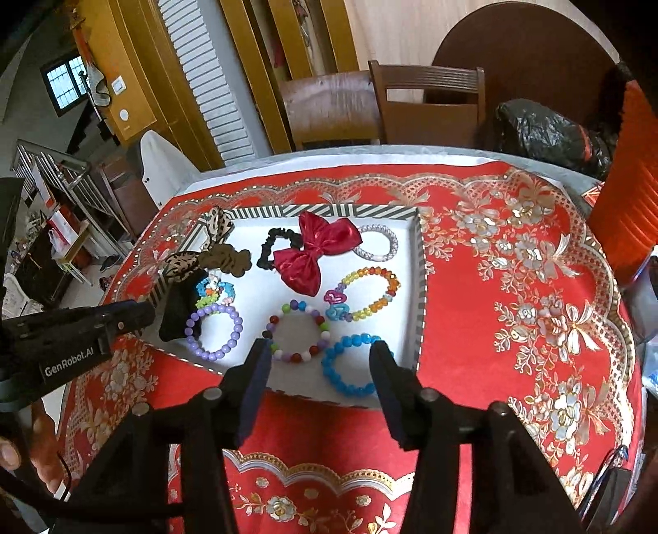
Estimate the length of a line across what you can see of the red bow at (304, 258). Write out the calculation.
Physical span ≈ 10.3 cm
Edges: (284, 282), (339, 218)
Apparent span = √((339 - 284)² + (282 - 218)²) = 84 px
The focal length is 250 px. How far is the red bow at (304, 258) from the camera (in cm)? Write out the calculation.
Depth = focal length · physical span / apparent span = 250 · 10.3 / 84 = 30.7 cm
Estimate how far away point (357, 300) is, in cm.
26.0
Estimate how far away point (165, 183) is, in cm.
79.8
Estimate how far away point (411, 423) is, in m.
0.069
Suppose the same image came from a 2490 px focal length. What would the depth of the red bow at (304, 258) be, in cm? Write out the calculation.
Depth = focal length · physical span / apparent span = 2490 · 10.3 / 84 = 305.3 cm
